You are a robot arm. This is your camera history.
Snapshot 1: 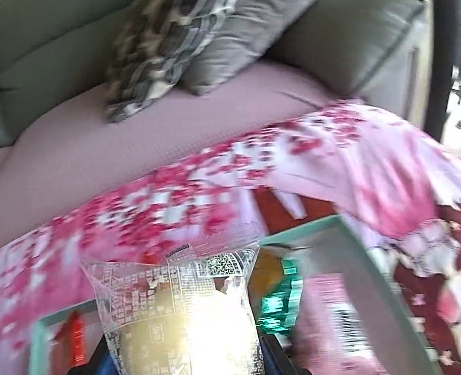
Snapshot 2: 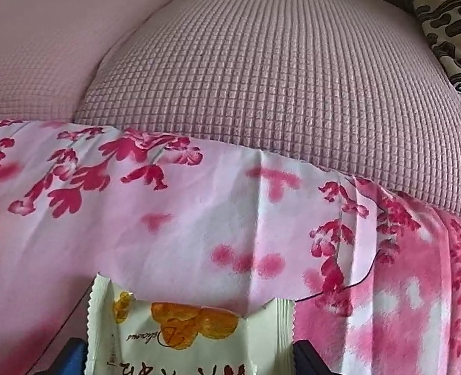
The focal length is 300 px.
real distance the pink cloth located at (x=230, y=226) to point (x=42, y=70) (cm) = 26
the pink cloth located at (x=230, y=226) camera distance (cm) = 14
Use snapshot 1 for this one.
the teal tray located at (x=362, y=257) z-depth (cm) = 23
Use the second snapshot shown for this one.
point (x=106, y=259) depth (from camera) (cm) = 12
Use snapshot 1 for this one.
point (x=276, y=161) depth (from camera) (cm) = 37
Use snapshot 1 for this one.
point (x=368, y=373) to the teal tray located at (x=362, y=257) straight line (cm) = 10
